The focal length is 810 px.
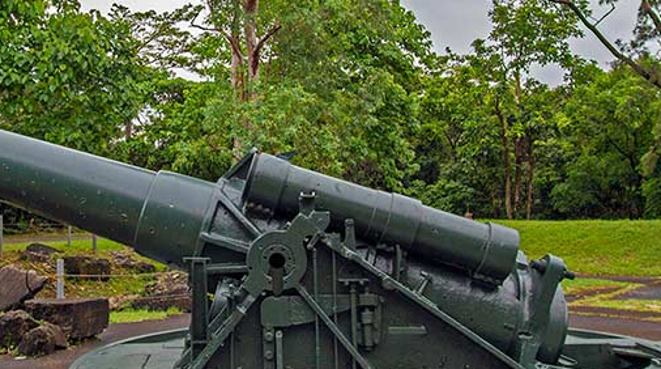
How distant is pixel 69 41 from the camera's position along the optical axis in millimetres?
15652

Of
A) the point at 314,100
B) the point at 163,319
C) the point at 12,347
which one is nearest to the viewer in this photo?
the point at 12,347

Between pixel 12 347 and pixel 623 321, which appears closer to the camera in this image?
pixel 12 347

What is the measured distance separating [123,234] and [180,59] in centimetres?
2470

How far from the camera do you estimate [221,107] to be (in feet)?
45.9

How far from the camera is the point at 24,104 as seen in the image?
15.6 metres

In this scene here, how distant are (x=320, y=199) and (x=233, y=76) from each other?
10.8 m

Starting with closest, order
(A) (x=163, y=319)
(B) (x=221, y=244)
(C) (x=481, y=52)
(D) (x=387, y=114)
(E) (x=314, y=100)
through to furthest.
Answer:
(B) (x=221, y=244), (A) (x=163, y=319), (E) (x=314, y=100), (D) (x=387, y=114), (C) (x=481, y=52)

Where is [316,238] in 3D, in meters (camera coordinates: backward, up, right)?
(-6.01, -0.40, -0.11)

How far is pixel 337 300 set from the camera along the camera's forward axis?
6.09m

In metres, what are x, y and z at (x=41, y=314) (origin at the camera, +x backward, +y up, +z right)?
(-7.72, -1.29, -2.84)

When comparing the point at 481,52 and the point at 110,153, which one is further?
the point at 481,52

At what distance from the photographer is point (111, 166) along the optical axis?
646 cm

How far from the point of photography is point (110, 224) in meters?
6.27

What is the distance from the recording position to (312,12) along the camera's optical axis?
49.8 ft

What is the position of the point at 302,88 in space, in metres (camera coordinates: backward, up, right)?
(-15.09, 1.78, -0.53)

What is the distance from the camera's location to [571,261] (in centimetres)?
2278

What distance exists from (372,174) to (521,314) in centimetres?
2133

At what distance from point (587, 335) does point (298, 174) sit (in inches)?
157

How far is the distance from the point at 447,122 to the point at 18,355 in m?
30.9

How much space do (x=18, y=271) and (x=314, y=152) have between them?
6.35 m

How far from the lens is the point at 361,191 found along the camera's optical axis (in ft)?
20.7

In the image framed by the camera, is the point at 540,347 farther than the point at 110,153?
No
